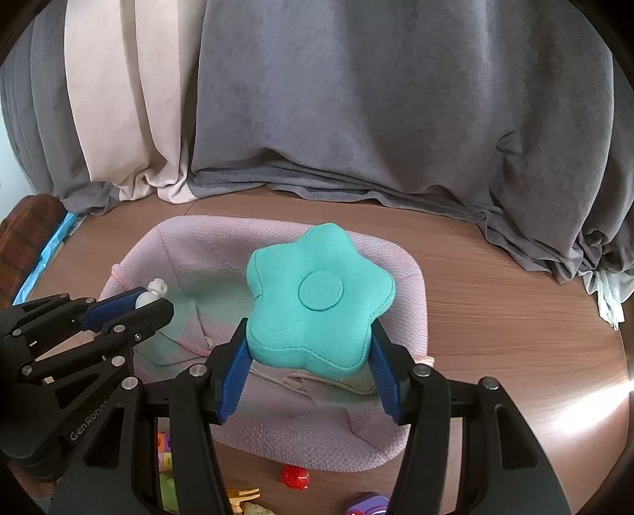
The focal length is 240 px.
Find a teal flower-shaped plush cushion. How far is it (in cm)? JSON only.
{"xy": [320, 296], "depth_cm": 10.9}
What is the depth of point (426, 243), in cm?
32.8
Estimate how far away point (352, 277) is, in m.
0.113
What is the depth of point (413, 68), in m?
0.214
